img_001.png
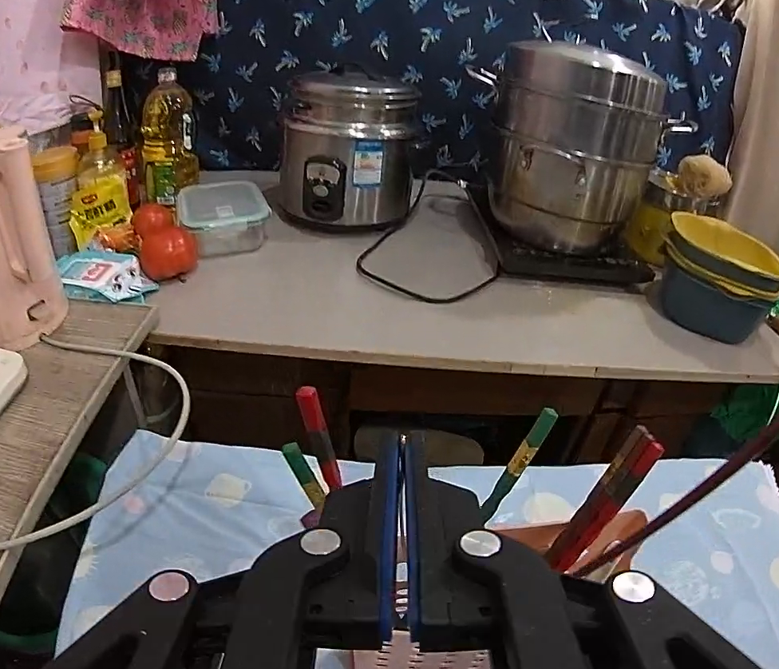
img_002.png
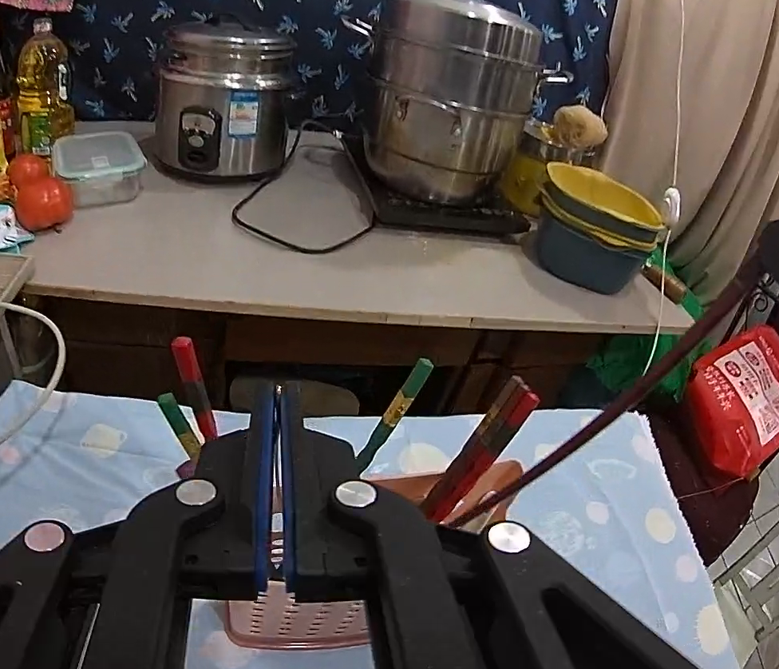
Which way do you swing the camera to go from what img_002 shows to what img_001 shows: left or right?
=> Left.
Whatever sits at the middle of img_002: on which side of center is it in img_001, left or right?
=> Right.
